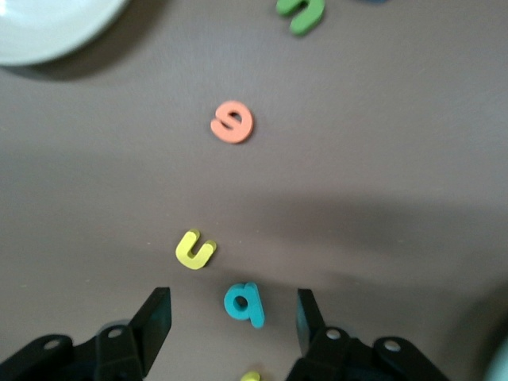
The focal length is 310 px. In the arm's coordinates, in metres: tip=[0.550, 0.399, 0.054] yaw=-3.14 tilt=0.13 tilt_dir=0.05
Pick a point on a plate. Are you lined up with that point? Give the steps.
Plate: at (41, 31)
Spot straight below the gripper: (250, 265)
Offset right in the image ≈ -0.138 m
Offset up in the image ≈ 0.162 m
Image right, in the arm's axes = (cos(yaw), sin(yaw)) = (cos(-3.14), sin(-3.14)) = (-1.000, -0.002)
Image up, in the arm's axes = (-sin(yaw), cos(yaw)) = (0.002, -1.000)
Move = offset right × image right + offset up × image up = -0.138 × (-1.000, -0.002) + 0.162 × (0.002, -1.000) = (0.138, -0.162) m
Target = tip + move = (0.550, 0.399) + (0.138, -0.162) = (0.688, 0.237) m
Distance to move = √(0.138² + (-0.162)²) = 0.213 m
Lined up (within 0.02 m)? 0.213 ≥ 0.02, so no
